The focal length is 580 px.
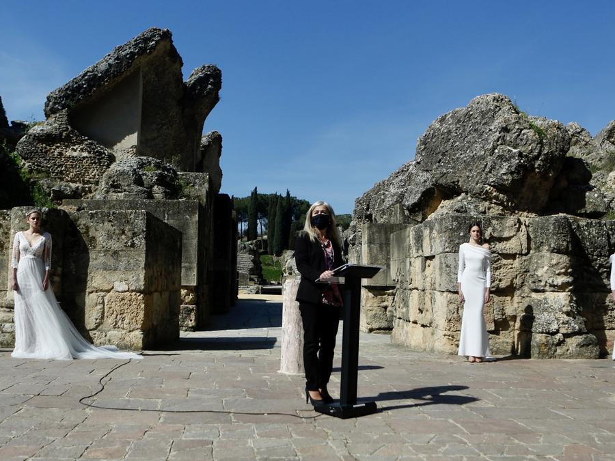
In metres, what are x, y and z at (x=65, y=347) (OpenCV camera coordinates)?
(-2.59, 1.25, 6.12)

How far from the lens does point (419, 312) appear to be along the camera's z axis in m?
8.44

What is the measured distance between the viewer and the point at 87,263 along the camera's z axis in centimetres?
703

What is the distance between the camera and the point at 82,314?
22.9 feet

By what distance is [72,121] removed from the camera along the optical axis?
19.9 m

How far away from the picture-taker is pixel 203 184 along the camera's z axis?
41.9 feet

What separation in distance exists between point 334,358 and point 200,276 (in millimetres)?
5564

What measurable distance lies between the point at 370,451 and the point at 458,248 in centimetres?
474

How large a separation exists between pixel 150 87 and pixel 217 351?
17150 millimetres

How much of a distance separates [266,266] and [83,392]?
5537cm

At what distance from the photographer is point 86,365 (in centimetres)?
573

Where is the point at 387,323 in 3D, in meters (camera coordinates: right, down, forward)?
(1.56, 1.83, 11.51)

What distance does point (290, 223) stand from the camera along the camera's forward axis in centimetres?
7522

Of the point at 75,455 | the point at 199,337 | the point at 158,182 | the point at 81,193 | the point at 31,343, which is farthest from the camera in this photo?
the point at 81,193

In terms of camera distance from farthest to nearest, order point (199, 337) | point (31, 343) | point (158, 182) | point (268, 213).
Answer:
point (268, 213)
point (158, 182)
point (199, 337)
point (31, 343)

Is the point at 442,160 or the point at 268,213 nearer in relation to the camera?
the point at 442,160

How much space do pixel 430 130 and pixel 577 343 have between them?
8070 millimetres

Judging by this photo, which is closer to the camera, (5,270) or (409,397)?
(409,397)

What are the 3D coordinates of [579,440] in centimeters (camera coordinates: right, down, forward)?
(157, 122, 344)

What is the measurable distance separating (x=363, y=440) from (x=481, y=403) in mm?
1441

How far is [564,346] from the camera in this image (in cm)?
717

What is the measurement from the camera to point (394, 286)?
37.2ft

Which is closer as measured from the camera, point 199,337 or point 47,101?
point 199,337
